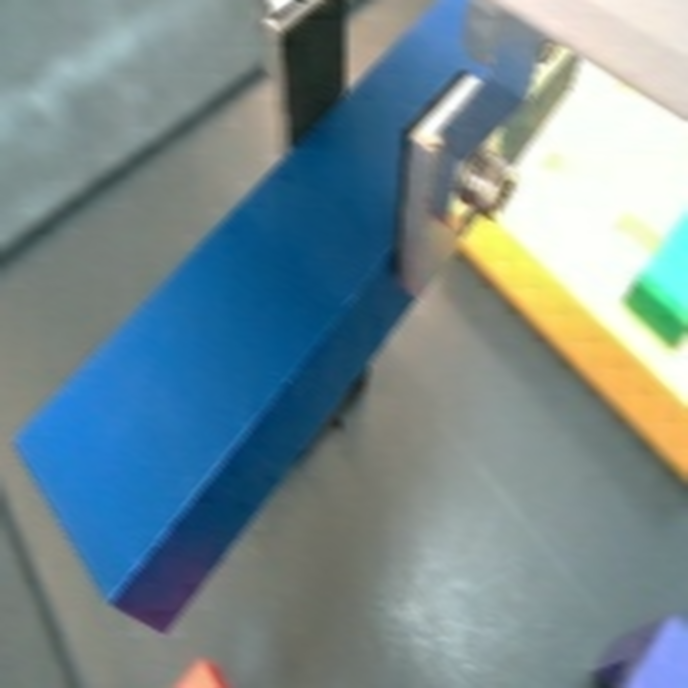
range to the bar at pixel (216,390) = 11 centimetres
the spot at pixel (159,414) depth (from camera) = 11 centimetres
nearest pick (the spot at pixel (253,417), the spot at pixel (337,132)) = the spot at pixel (253,417)
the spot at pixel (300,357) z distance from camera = 11 centimetres
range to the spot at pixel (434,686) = 31 centimetres
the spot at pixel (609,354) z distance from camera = 35 centimetres
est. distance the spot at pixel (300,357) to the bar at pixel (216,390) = 2 centimetres
